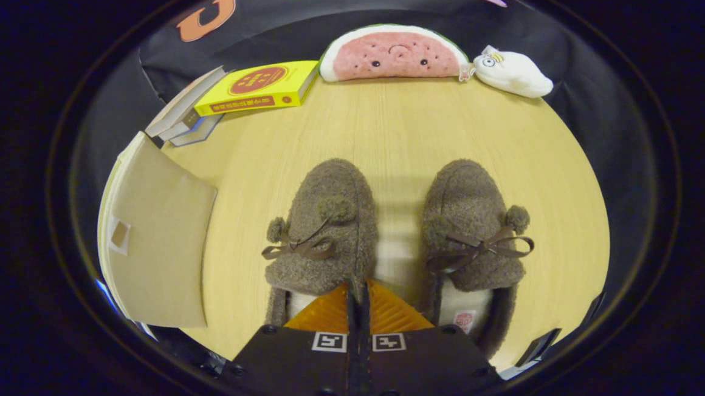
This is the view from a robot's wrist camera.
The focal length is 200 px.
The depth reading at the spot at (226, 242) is 21.8 centimetres.
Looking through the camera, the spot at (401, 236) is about 19.1 centimetres away.
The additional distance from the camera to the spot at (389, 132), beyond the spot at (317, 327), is 18.2 centimetres.
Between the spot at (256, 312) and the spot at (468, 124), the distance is 41.6 centimetres.
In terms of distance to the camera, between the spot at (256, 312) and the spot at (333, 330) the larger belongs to the spot at (256, 312).
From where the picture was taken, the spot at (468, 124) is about 24.8 centimetres away.
